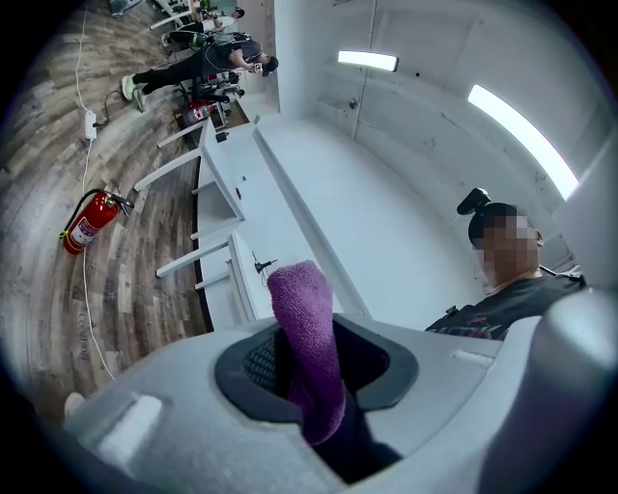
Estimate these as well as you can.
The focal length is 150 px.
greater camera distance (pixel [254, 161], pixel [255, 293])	Pixel [254, 161].
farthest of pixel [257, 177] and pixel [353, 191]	Pixel [257, 177].
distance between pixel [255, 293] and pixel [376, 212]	1.51 m.
